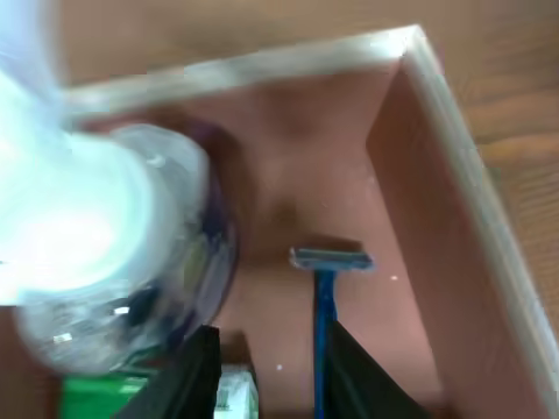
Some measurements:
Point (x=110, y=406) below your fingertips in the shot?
Yes.

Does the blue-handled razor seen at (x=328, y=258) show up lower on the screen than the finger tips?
No.

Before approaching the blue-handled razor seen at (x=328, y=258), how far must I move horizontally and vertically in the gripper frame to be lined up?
37 millimetres right; 43 millimetres down.

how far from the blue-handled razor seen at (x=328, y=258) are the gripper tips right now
119 millimetres.

